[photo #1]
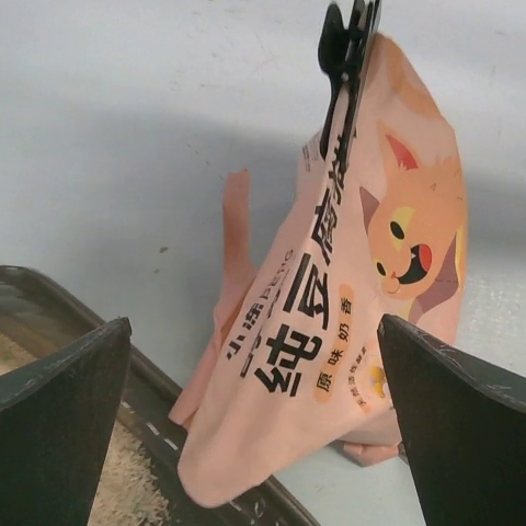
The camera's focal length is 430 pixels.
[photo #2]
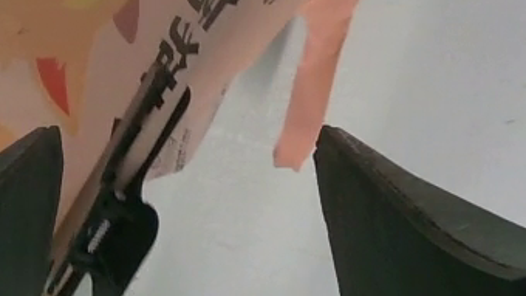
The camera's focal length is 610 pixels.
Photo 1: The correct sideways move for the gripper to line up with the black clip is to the right.
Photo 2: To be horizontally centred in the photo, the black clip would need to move right.
